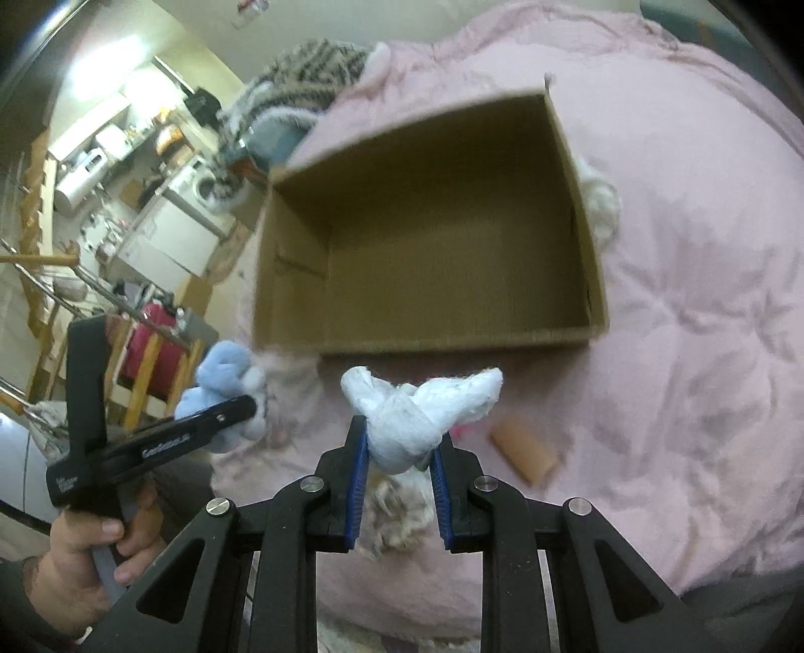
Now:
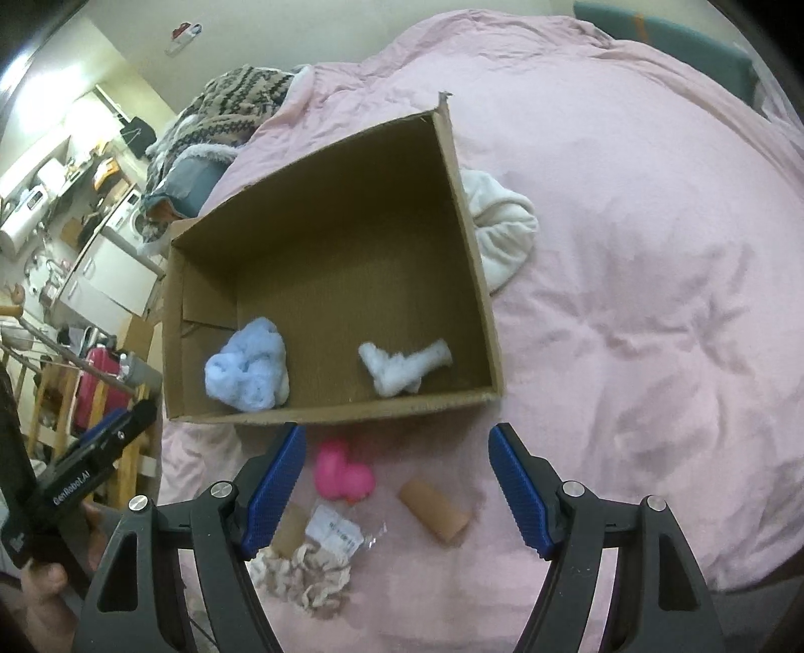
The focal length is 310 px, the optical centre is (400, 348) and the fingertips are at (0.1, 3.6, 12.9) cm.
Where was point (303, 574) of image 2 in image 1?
[377, 518]
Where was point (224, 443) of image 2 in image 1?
[302, 385]
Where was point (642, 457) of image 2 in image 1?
[707, 421]
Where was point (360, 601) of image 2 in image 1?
[434, 544]
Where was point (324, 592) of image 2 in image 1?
[407, 528]
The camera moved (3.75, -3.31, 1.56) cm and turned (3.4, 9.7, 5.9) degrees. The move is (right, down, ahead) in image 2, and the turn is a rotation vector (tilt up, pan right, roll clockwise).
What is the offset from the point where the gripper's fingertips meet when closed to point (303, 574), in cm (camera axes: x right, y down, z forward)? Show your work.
Match in image 1: (377, 518)
Lens distortion: too large to triangulate
Depth ~ 19.2 cm
Right of the camera ~ -7.8 cm
Down from the camera ~ 18.3 cm
Offset = (right, down, depth) - fingertips = (-7.8, 18.3, 19.2) - (0.1, 3.6, 12.9) = (-7.9, 14.7, 6.3) cm
Between the fingers? no
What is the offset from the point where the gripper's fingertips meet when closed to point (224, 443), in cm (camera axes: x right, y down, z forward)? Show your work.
Match in image 1: (302, 385)
Lens distortion: too large to triangulate
Depth ~ 28.9 cm
Right of the camera ~ -19.3 cm
Down from the camera ~ 10.4 cm
Offset = (right, down, depth) - fingertips = (-19.3, 10.4, 28.9) - (0.1, 3.6, 12.9) = (-19.4, 6.8, 16.0) cm
Between the fingers? no
